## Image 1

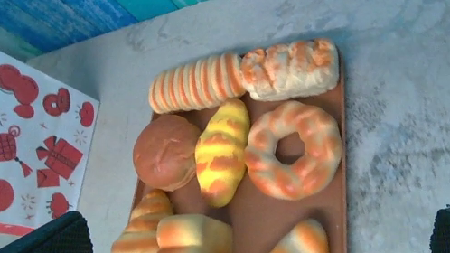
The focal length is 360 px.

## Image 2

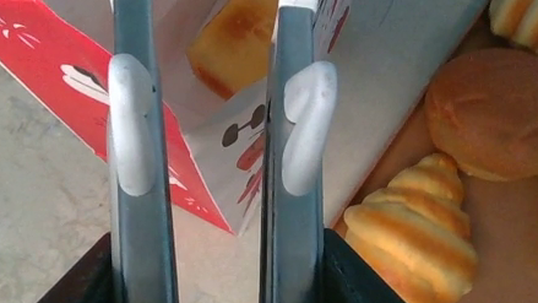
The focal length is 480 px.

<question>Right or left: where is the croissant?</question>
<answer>right</answer>
